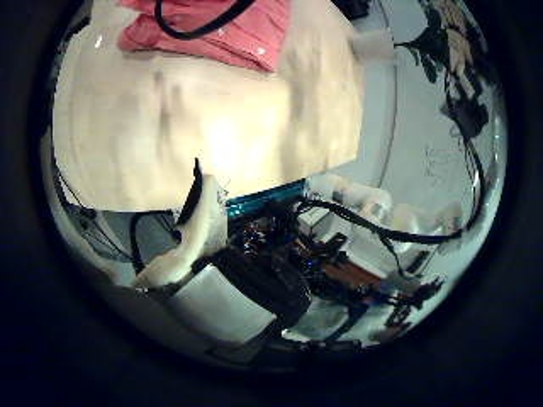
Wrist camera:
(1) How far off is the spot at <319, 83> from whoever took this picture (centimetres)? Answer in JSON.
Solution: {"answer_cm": 38.3}
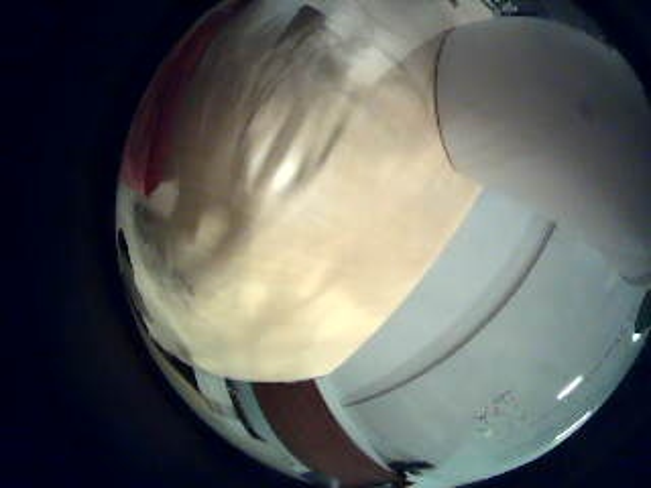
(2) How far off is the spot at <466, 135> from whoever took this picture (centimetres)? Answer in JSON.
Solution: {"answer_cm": 8.4}
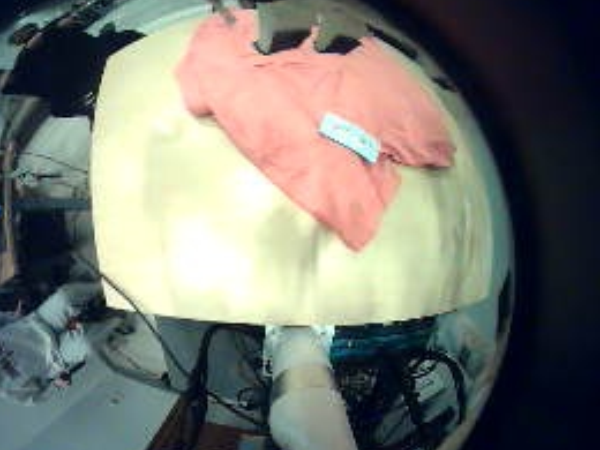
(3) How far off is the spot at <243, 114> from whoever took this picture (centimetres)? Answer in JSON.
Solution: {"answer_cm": 23.7}
